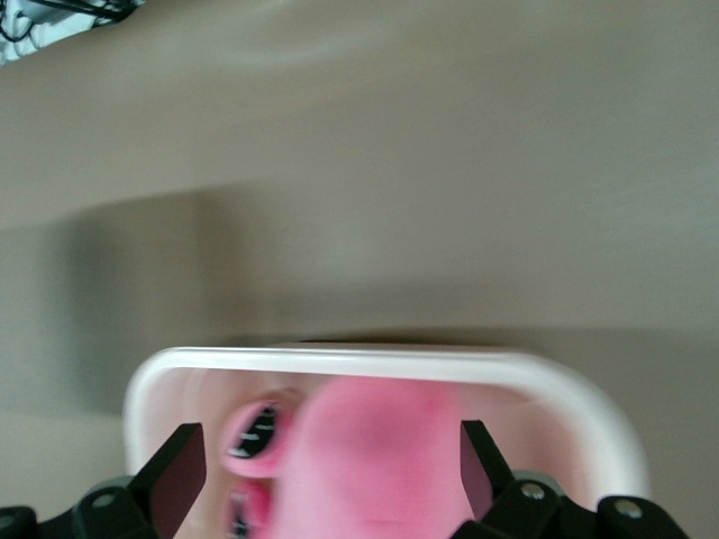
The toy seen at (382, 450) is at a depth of 274 mm.
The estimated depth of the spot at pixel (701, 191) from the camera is 292 mm.
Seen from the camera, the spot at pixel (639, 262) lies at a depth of 308 mm.
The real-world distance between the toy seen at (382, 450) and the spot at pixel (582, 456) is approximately 118 mm.
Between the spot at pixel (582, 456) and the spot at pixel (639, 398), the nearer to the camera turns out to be the spot at pixel (582, 456).
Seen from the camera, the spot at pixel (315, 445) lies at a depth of 289 mm.
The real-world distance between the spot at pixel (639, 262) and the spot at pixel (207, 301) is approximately 391 mm.
